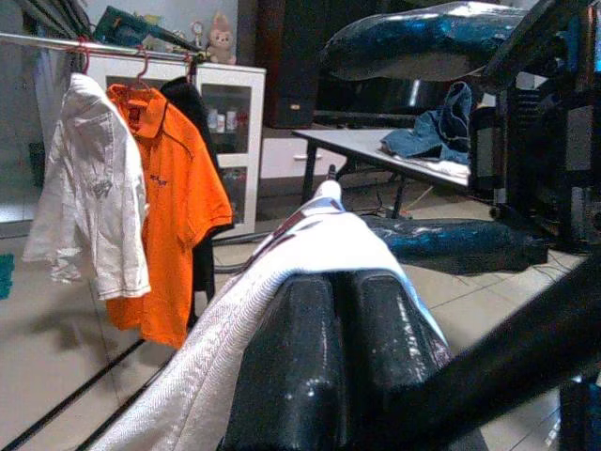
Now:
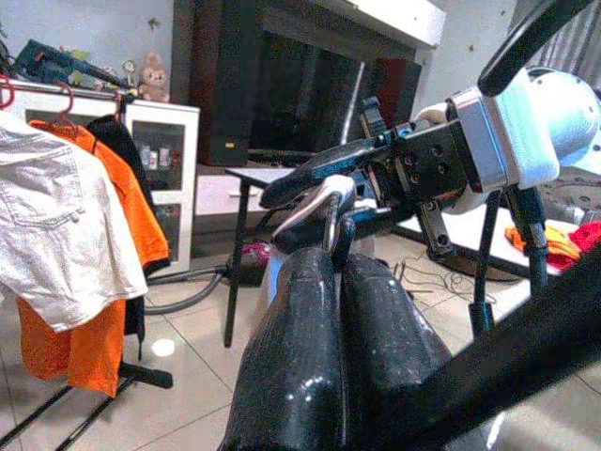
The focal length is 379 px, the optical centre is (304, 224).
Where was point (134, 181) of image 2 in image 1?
[202, 144]
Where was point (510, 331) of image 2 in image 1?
on the gripper
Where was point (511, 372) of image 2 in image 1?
on the gripper
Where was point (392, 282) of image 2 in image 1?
on the gripper
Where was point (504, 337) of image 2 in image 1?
on the gripper
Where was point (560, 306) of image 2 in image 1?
on the gripper
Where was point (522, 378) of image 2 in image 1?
on the gripper
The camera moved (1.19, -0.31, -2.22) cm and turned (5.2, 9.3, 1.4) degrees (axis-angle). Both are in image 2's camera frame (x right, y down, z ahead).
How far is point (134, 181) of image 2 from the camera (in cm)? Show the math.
Same point in image 1: (202, 144)
Lens distortion: small
With the camera's turn undone = (202, 144) rotated by (-5.2, -9.3, -1.4) degrees = (133, 179)
Shift in y = 179 - 181 = -2 px, too small to triangulate
Depth by eye ≈ 86.0 cm
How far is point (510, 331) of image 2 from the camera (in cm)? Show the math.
Same point in image 1: it moves with the camera, so can't triangulate
Depth by eye ≈ 5.7 cm
